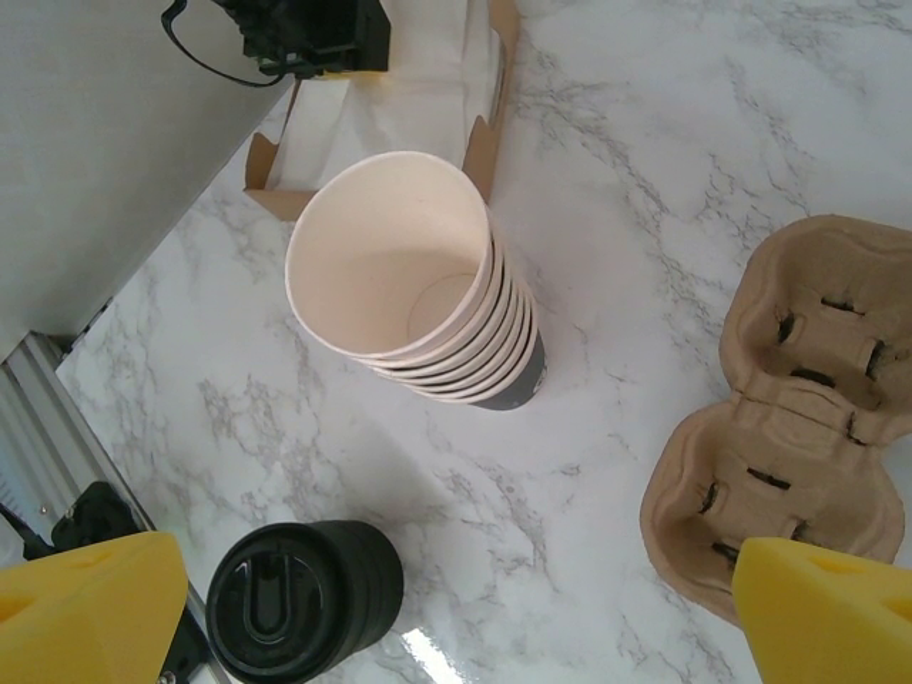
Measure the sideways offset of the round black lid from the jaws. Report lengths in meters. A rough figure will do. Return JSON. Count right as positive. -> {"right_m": -0.10}
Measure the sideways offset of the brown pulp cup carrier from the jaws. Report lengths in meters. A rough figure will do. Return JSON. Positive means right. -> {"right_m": 0.17}
